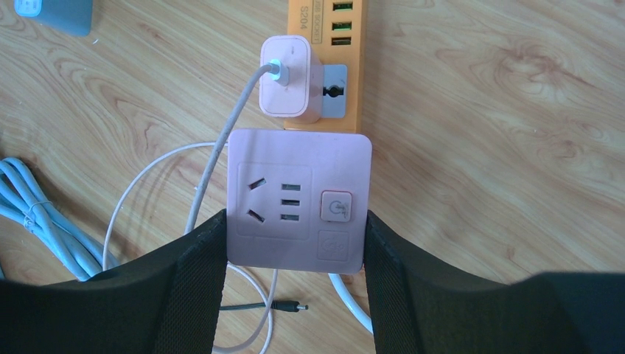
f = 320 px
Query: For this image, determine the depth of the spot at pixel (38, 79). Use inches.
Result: 11.7 inches.
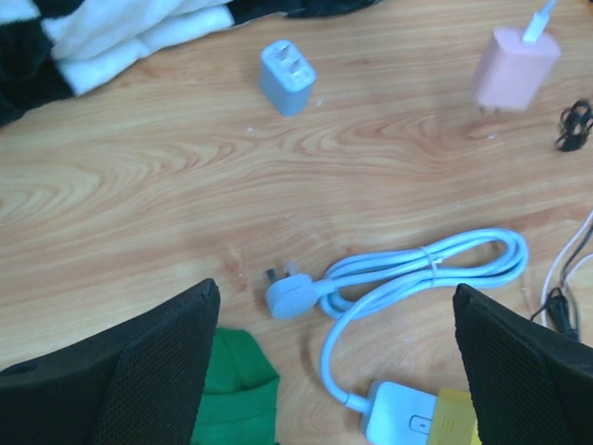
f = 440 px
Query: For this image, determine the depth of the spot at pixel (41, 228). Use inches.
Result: 12.9 inches.
